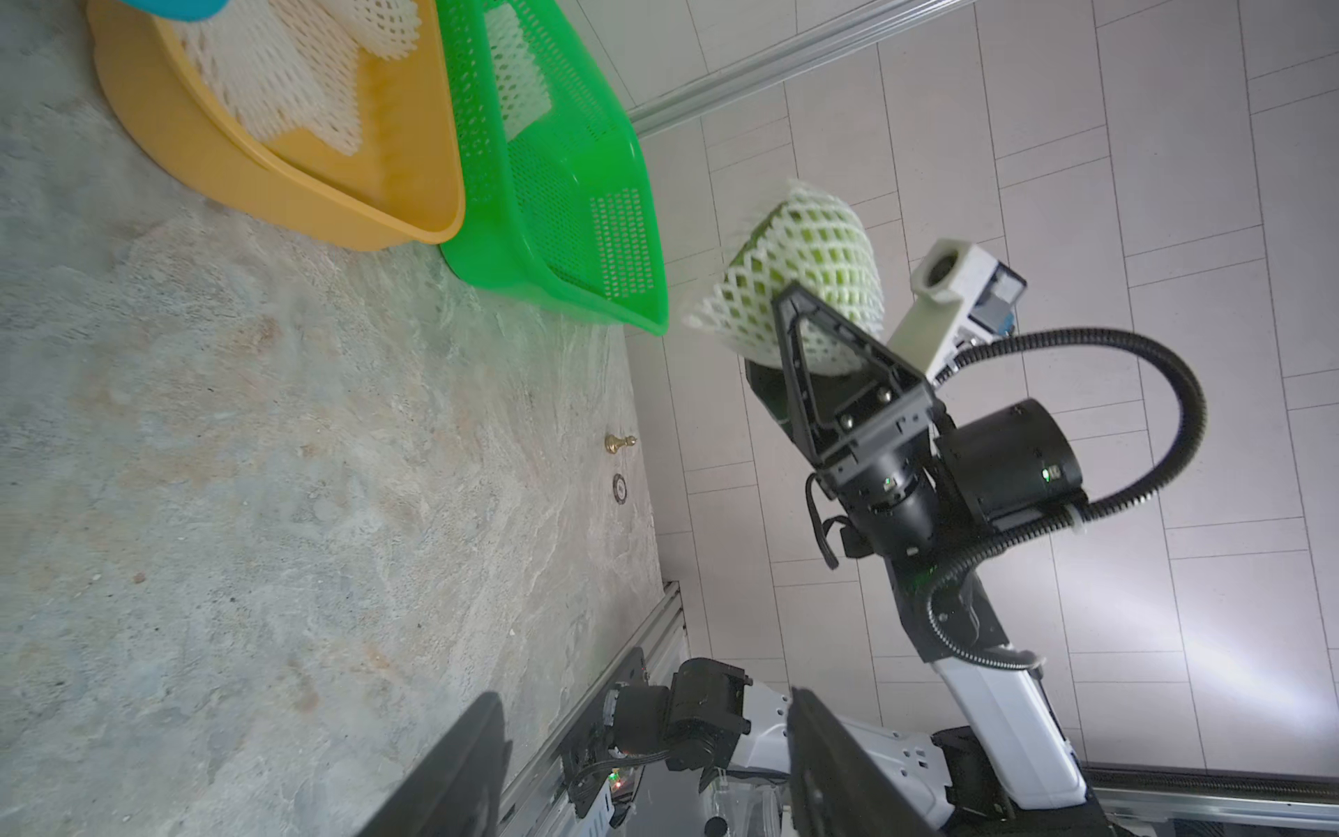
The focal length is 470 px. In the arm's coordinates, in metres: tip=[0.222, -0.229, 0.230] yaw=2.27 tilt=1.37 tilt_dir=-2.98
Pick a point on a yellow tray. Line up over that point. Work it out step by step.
Yellow tray: at (392, 190)
Where the gripper would land: (85, 717)
Error right in the image ~ 0.009 m
Error up in the image ~ 0.285 m
Image right, in the arm's axes = (cos(yaw), sin(yaw)) = (cos(2.27), sin(2.27)) = (-0.644, 0.765)
Image up, in the arm's axes = (-sin(yaw), cos(yaw)) = (-0.765, -0.644)
Move = error right * image right + error up * image up = 0.009 * (-0.644, 0.765) + 0.285 * (-0.765, -0.644) = (-0.224, -0.177) m
Target = tip + move = (0.222, -0.229) + (-0.224, -0.177) = (-0.002, -0.406) m
Length of the move = sqrt((-0.224)**2 + (-0.177)**2) = 0.285 m
Lined up to begin with (within 0.02 m)? 0.285 >= 0.02, so no
